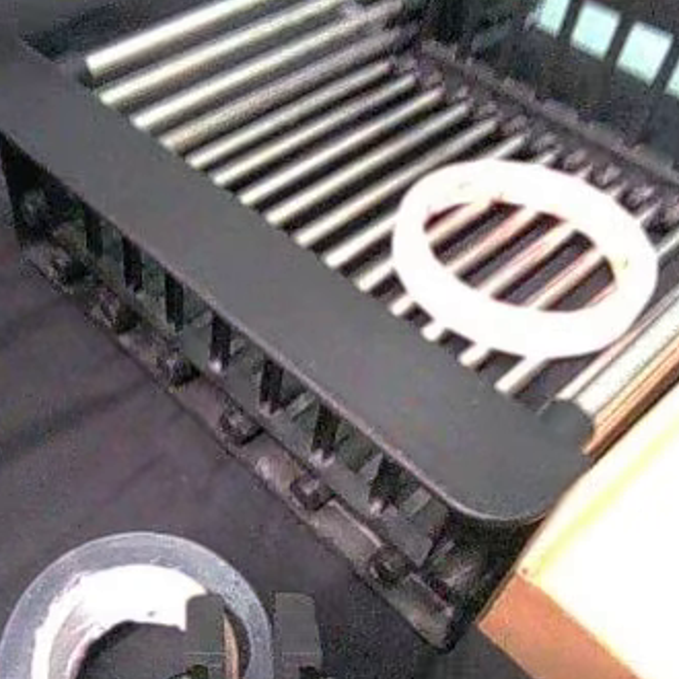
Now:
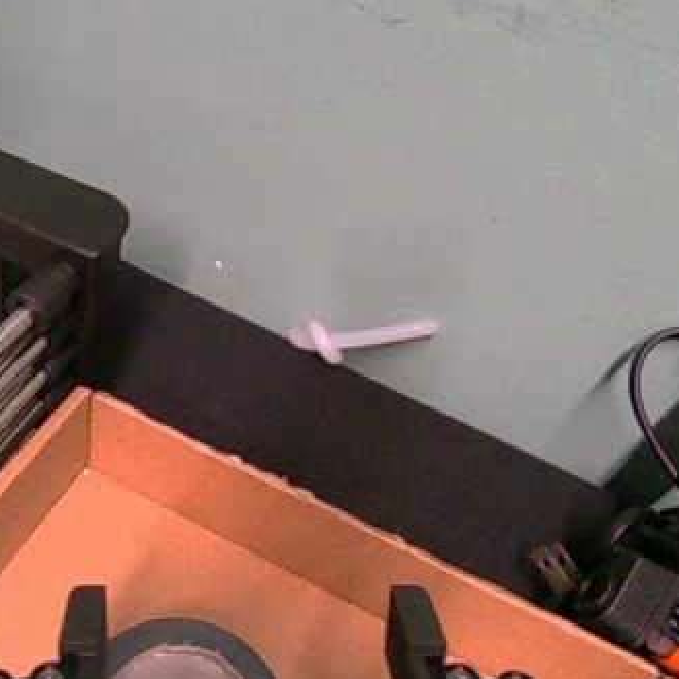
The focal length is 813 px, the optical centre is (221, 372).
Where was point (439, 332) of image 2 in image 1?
out of view
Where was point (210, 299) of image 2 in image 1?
out of view
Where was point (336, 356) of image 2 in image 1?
out of view
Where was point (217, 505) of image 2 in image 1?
out of view
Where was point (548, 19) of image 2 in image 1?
out of view
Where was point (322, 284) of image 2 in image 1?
out of view
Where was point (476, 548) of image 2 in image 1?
out of view
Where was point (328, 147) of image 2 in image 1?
out of view
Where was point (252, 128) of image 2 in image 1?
out of view
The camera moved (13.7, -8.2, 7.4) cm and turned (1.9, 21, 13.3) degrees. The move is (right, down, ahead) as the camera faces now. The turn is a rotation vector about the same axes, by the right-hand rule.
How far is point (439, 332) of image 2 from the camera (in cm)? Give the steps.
Same point in image 1: out of view, so can't triangulate
Depth by eye ≈ 33.3 cm
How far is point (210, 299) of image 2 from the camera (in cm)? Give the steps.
Same point in image 1: out of view, so can't triangulate
Depth by eye ≈ 38.6 cm
